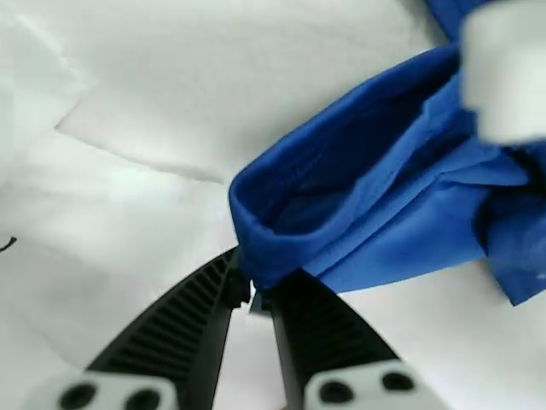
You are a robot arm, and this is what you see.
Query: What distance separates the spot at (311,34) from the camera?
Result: about 193 millimeters
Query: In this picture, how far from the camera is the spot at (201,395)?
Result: about 87 millimeters
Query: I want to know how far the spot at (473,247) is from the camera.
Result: about 209 millimeters
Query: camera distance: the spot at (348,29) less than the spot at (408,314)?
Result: yes
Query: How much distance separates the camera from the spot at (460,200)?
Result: about 206 millimeters
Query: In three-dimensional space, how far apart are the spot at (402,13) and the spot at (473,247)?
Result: about 126 millimeters
